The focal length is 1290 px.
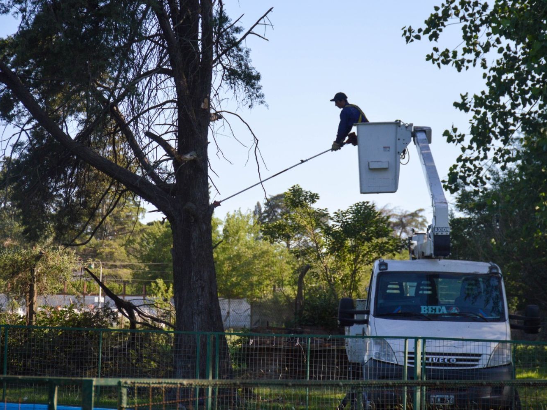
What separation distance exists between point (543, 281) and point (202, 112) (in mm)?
16868

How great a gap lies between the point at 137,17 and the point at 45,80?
2.87 metres

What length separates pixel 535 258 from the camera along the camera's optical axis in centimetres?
3818

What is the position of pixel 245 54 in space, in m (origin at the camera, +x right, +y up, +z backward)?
(-0.56, 3.05, -25.97)

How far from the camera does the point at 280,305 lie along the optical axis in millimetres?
55030

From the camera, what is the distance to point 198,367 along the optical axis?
19007mm

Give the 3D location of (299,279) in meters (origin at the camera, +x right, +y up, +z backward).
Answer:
(0.86, -2.48, -42.87)

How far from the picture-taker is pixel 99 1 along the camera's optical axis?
22658mm

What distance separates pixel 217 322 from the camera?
24053mm

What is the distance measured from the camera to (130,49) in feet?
74.8

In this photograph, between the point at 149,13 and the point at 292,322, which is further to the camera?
the point at 292,322

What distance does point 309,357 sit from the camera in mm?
19169

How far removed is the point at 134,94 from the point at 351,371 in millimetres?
6736

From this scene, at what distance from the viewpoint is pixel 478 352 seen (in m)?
17.8

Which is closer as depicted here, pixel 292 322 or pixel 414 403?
pixel 414 403

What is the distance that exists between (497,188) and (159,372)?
3612 centimetres

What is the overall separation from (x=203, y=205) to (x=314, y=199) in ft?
70.1

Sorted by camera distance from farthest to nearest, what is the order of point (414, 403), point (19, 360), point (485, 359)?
1. point (19, 360)
2. point (485, 359)
3. point (414, 403)

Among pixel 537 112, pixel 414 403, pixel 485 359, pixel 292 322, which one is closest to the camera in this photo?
pixel 414 403

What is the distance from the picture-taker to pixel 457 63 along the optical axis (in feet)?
99.1

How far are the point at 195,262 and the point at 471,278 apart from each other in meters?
6.00

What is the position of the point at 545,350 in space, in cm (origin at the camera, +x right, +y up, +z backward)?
(373, -200, -1762)

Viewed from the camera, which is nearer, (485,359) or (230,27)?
(485,359)
